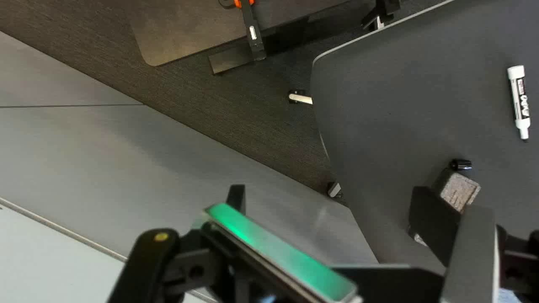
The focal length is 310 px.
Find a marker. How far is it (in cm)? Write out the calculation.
Position in the image: (515, 72)
Edges: (515, 66), (526, 141)
Apparent size = sqrt((526 - 515)^2 + (141 - 66)^2) = 76 px
Real size: about 12.0 cm
Depth = focal length * real size / apparent size = 310 * 12.0 / 76 = 48.9 cm
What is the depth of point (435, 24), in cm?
46.4
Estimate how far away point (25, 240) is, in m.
0.337
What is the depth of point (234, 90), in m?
1.261
